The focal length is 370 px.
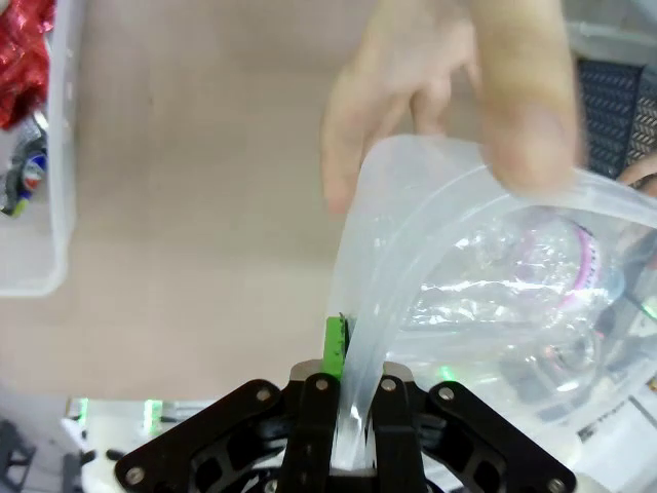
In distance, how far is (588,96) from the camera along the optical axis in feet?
1.293

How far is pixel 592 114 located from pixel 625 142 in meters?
0.070

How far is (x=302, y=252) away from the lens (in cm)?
44.4

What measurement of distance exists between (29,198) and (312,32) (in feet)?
1.143

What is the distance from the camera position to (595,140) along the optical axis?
39.9 centimetres

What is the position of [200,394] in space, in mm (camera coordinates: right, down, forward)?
(-196, 219, 519)

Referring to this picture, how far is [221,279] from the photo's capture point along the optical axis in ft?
1.418

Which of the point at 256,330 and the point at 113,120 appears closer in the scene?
the point at 113,120

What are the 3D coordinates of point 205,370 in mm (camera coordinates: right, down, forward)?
(-176, 170, 496)

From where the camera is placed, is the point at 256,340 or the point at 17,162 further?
the point at 256,340

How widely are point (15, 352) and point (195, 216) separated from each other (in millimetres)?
365

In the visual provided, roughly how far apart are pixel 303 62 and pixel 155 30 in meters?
0.149

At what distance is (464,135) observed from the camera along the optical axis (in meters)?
0.427

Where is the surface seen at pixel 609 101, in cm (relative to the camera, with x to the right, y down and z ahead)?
(36.9, -19.8, 35.9)

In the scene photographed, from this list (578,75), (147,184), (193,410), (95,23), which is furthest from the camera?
(193,410)

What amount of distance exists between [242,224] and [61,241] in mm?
197

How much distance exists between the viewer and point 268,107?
34.9cm

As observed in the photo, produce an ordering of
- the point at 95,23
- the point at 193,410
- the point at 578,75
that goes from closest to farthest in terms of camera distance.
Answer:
the point at 95,23
the point at 578,75
the point at 193,410

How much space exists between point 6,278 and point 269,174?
30.2 centimetres

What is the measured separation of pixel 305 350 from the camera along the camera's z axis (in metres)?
0.527

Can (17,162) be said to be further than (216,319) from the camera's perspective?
No

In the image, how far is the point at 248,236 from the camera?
41.5 centimetres

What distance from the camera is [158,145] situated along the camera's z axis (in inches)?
13.20
